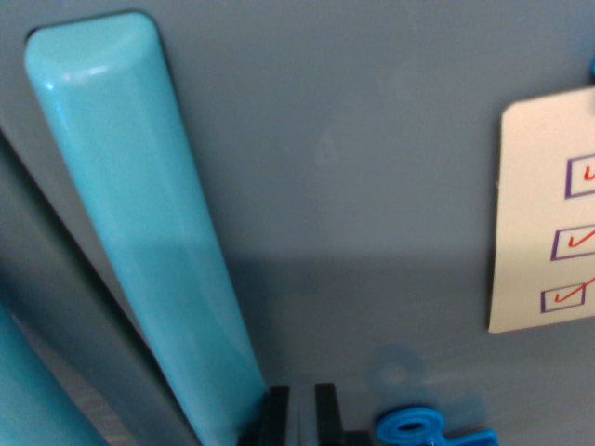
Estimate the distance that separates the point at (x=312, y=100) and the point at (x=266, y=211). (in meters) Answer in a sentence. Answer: As the crow flies, the point at (x=312, y=100) to the point at (x=266, y=211) is 0.030 meters.
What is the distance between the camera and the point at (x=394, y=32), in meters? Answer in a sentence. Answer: The image puts the point at (x=394, y=32) at a depth of 0.109 meters.
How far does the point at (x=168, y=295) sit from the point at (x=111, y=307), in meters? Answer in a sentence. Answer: A string stretched from the point at (x=111, y=307) to the point at (x=168, y=295) would measure 0.034 meters.
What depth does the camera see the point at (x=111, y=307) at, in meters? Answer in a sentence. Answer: The distance from the camera to the point at (x=111, y=307) is 0.144 meters.
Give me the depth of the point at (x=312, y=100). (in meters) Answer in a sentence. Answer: The range from the camera to the point at (x=312, y=100) is 0.116 meters.
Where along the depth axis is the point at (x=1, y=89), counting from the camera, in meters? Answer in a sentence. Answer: From the lens, the point at (x=1, y=89) is about 0.106 meters away.
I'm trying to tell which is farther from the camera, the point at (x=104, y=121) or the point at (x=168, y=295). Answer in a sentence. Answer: Comparing the point at (x=104, y=121) with the point at (x=168, y=295), the object at greater depth is the point at (x=168, y=295).
